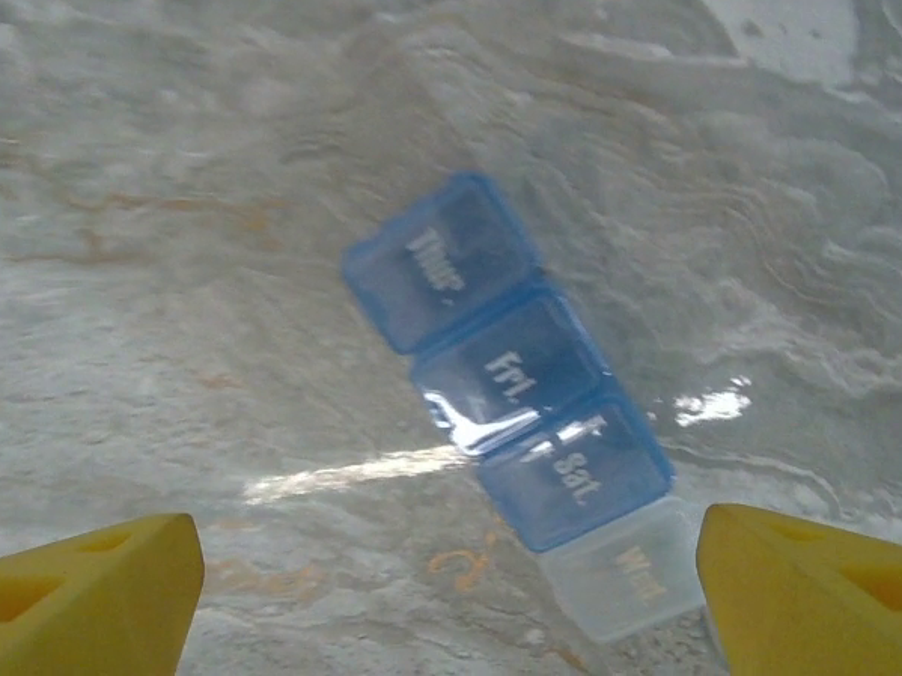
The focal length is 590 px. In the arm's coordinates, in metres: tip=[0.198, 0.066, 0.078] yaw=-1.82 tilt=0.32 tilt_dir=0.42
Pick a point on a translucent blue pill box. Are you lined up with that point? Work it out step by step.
Translucent blue pill box: at (509, 375)
Going straight down, the gripper lands at: (486, 433)
Offset right in the picture ~ 0.006 m
Offset up in the picture ~ 0.014 m
Picture right, in the arm's axes = (cos(yaw), sin(yaw)) = (cos(-1.82), sin(-1.82)) = (-0.247, -0.969)
Picture up, in the arm's axes = (-sin(yaw), cos(yaw)) = (0.969, -0.247)
Move = offset right * picture right + offset up * picture up = 0.006 * (-0.247, -0.969) + 0.014 * (0.969, -0.247) = (0.012, -0.009) m
New position = tip + move = (0.198, 0.066) + (0.012, -0.009) = (0.210, 0.057) m
Distance to move = sqrt(0.012**2 + (-0.009)**2) = 0.015 m
Lined up (within 0.02 m)? 0.015 < 0.02, so yes
